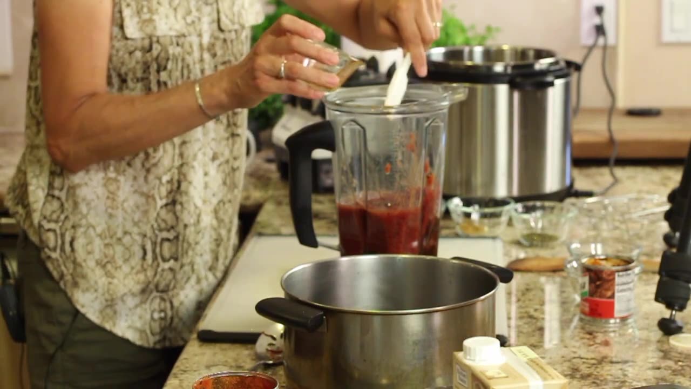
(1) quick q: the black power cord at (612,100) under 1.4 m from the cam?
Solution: No.
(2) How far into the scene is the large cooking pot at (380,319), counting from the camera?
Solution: The large cooking pot at (380,319) sits about 1.64 m away.
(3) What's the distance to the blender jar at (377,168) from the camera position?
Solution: Looks like 2.03 m.
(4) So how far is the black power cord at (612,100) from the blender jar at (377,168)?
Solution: Straight line: 1.37 m.
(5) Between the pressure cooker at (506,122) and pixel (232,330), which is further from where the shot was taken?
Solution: The pressure cooker at (506,122), it's more distant.
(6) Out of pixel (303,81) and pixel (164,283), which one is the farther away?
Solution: Pixel (164,283) lies farther out.
